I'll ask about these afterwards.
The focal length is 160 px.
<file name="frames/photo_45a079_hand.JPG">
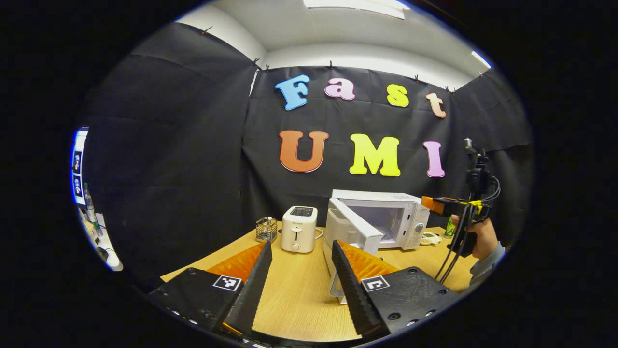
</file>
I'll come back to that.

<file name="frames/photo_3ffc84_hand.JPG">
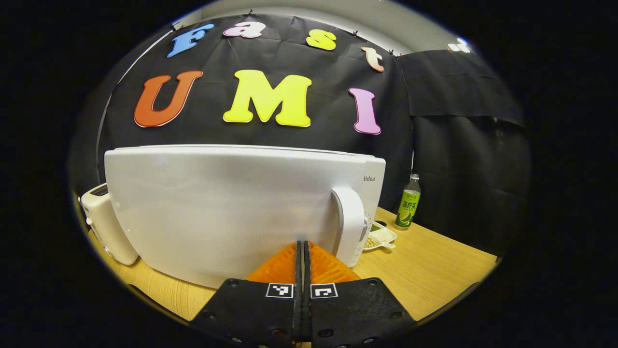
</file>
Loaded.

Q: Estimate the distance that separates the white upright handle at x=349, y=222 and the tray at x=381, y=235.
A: 13.5 in.
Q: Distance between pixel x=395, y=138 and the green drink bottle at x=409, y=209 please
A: 23.9 in.
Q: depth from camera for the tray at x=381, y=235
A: 15.2 in.
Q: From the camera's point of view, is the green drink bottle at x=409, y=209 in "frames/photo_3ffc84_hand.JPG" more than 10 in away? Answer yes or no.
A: Yes.
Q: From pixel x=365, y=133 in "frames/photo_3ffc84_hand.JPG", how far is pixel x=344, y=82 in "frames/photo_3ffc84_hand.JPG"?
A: 13.5 in.
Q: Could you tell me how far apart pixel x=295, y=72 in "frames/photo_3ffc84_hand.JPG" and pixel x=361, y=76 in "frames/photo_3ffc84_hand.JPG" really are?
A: 15.9 in.
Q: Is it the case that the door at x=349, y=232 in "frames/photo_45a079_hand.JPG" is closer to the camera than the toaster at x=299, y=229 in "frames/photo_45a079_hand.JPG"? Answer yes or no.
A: Yes.
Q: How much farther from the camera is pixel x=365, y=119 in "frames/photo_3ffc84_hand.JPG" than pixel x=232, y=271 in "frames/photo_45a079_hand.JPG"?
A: 25.0 in.
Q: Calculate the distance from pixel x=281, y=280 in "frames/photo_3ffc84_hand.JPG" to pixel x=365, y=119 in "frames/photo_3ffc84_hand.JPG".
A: 32.2 in.
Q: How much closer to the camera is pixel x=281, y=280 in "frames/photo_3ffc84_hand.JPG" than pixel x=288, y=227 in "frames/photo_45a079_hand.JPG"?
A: 17.1 in.
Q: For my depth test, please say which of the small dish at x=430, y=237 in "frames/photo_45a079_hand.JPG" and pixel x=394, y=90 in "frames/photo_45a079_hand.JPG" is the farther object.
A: Pixel x=394, y=90 in "frames/photo_45a079_hand.JPG".
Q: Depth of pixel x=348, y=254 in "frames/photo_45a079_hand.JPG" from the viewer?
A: 4.3 in.
